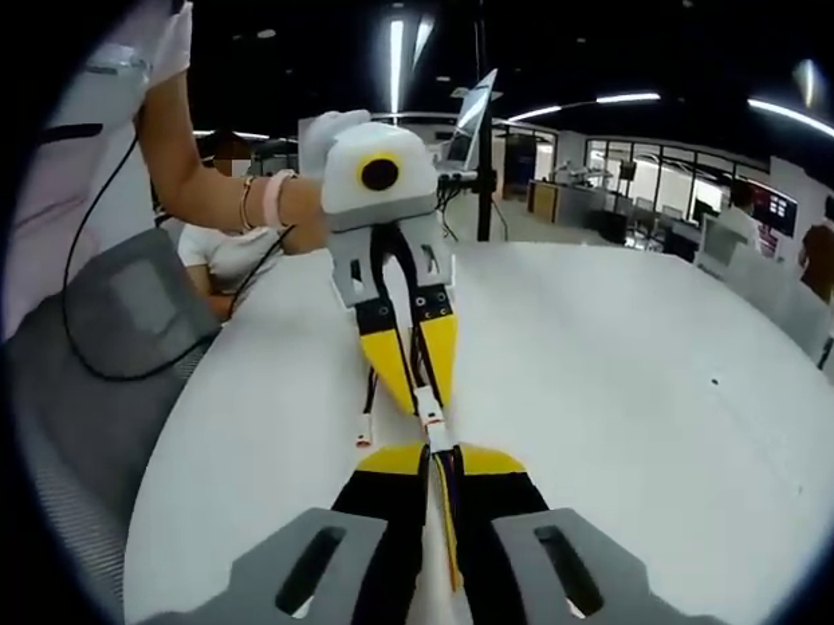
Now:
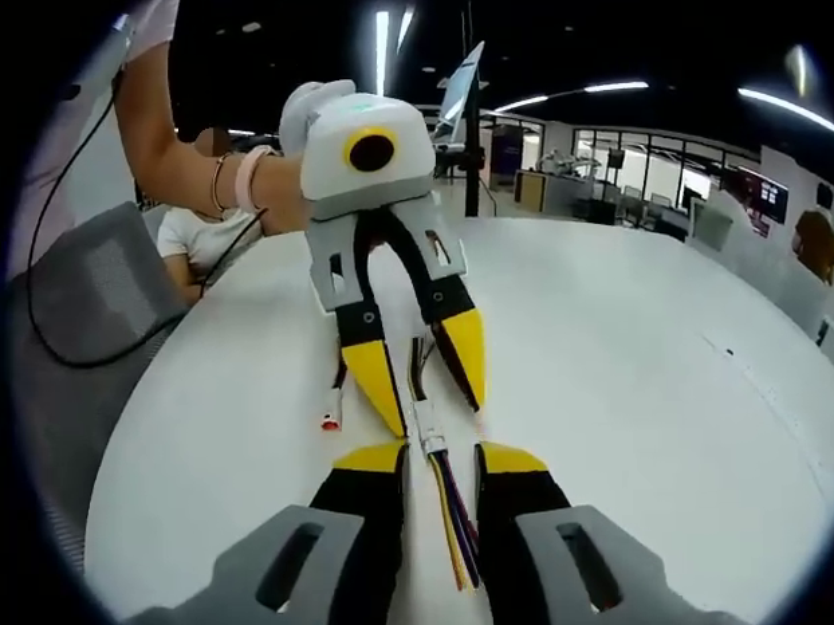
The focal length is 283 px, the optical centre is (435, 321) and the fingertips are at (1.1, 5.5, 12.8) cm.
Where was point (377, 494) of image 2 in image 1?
[401, 497]
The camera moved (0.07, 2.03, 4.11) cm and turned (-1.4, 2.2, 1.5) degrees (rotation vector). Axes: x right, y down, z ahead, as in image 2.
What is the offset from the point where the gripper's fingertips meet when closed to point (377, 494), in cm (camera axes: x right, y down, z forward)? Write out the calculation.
Same point in image 1: (401, 497)
Lens distortion: too large to triangulate
Depth by eye ≈ 7.3 cm
Right of the camera ≈ -1.7 cm
Down from the camera ≈ 5.3 cm
Offset = (right, down, depth) - fingertips = (-1.7, 5.3, 7.3) - (1.1, 5.5, 12.8) = (-2.8, -0.2, -5.5) cm
Between the fingers? no
